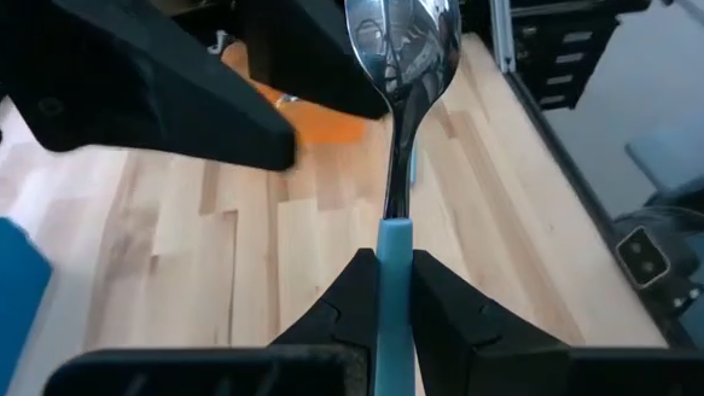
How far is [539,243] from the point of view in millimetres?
378

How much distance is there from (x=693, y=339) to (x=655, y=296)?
0.133 ft

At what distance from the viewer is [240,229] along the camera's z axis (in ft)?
1.356

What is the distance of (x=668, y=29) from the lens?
6.752 ft

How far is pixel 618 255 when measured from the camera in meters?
0.351

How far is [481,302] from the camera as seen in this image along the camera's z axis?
73mm

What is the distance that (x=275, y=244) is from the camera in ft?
1.309

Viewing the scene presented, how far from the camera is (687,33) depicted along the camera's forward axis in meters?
2.026

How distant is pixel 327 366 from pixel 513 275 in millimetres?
364

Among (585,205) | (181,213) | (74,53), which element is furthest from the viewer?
(181,213)

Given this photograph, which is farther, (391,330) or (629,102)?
(629,102)

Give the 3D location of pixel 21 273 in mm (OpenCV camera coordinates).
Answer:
(-300, 68, 355)

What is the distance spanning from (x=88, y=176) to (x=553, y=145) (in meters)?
0.557

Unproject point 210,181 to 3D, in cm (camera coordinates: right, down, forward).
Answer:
(-16.4, -1.9, 45.7)

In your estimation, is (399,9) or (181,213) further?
(181,213)

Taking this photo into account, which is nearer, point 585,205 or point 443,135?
point 585,205

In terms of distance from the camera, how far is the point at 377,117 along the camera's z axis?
0.324ft

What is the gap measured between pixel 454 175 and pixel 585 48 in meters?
0.406

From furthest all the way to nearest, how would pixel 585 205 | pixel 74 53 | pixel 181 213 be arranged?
pixel 181 213, pixel 585 205, pixel 74 53

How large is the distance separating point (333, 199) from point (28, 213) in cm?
35.0

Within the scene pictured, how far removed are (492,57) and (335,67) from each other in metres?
0.541

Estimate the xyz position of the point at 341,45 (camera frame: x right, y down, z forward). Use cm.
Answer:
(-0.3, -3.7, 9.4)

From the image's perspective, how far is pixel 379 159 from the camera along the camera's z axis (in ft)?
1.508
